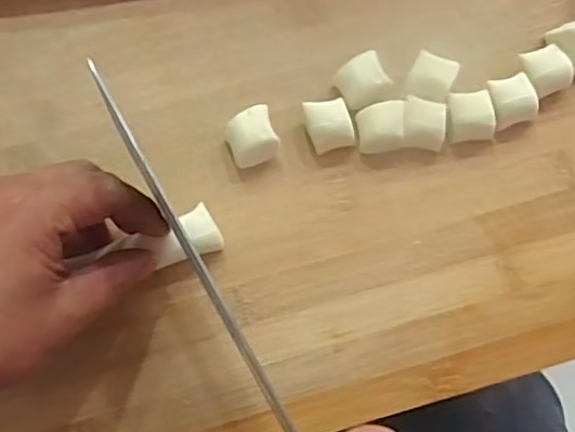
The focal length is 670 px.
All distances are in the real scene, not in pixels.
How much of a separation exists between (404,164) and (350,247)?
0.055 meters

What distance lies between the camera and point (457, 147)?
373 mm

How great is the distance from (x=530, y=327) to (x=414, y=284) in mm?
63

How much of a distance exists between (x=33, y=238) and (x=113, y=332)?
0.093 meters

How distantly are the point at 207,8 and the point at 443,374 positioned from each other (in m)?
0.242

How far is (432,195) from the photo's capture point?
36.7 cm

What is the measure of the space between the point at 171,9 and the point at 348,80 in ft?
0.368

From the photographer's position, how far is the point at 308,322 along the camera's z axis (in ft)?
1.140

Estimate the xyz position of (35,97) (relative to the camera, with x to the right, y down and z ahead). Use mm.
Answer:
(-139, -65, 361)

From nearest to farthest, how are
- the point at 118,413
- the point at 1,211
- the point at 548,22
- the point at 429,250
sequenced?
the point at 1,211, the point at 118,413, the point at 429,250, the point at 548,22

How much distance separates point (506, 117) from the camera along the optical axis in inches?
14.43

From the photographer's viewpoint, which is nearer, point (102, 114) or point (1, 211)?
point (1, 211)

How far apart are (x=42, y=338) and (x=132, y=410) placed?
8.5 centimetres

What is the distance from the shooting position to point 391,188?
14.46 inches

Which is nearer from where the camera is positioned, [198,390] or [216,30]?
[198,390]

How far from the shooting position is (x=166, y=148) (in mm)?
366

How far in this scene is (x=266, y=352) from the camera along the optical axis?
33.8 cm

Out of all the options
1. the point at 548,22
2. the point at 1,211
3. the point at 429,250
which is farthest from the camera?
the point at 548,22

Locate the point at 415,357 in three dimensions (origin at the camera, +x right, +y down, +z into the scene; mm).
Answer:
(65, 73, 344)

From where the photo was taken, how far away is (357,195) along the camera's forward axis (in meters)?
0.365

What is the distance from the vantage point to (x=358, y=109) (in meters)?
0.366

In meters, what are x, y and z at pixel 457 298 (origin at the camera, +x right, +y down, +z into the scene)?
(0.088, 0.044, 0.355)

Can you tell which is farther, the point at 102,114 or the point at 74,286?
the point at 102,114
